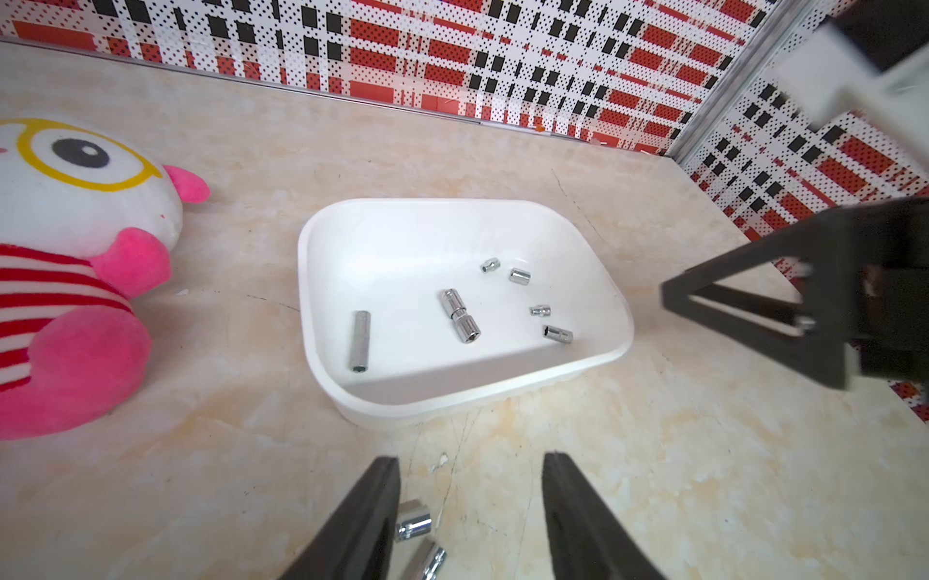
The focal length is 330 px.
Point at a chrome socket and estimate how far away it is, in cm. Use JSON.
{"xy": [466, 327], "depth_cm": 28.8}
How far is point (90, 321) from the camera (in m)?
0.14
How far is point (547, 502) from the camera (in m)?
0.09
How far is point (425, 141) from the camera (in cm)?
46.8
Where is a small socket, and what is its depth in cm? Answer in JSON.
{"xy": [520, 276], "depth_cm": 34.1}
